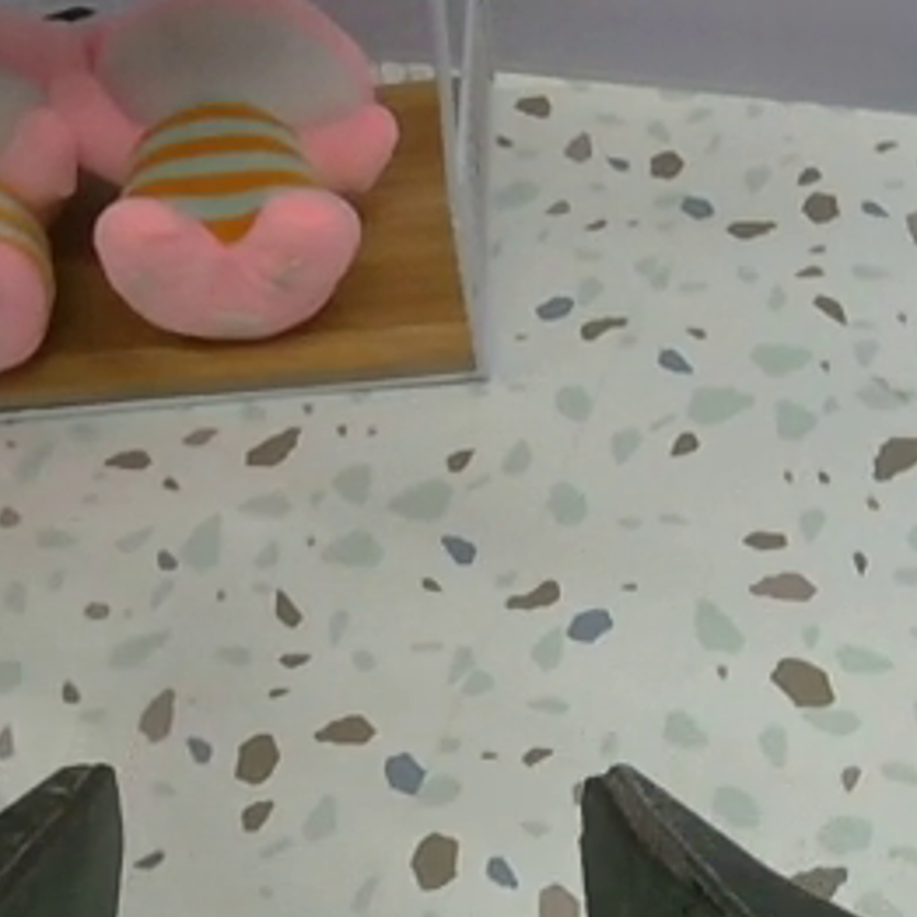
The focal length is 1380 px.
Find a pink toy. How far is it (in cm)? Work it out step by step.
Pixel: (225, 99)
Edge pixels: (124, 187), (395, 116)
Apparent size = sqrt((395 - 124)^2 + (187 - 116)^2) = 280 px
Physical size ≈ 11.2 cm
Depth = focal length * physical size / apparent size = 1380 * 11.2 / 280 = 55.2 cm
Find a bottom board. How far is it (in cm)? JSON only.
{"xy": [393, 327], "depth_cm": 54.5}
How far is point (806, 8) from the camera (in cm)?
59.4
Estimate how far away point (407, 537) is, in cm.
49.7
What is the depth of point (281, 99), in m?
0.542
